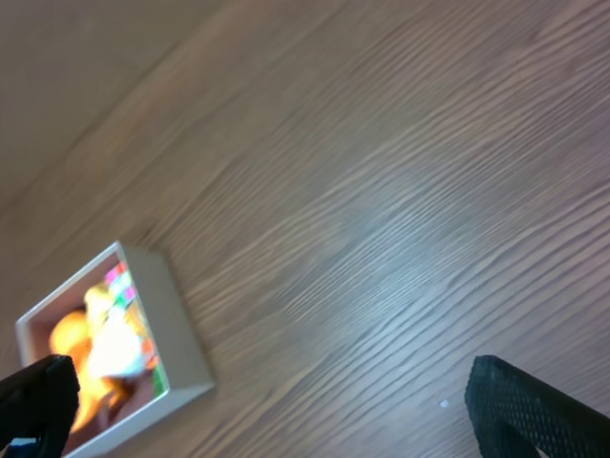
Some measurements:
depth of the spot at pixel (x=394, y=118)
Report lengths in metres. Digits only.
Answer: 0.487
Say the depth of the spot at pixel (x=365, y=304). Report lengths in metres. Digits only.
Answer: 0.448
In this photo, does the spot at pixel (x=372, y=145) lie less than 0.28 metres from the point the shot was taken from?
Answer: no
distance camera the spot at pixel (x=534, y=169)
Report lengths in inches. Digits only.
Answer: 16.6
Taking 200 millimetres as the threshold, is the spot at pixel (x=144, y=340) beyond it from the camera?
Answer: yes
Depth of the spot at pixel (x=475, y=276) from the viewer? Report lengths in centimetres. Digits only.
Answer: 41.7
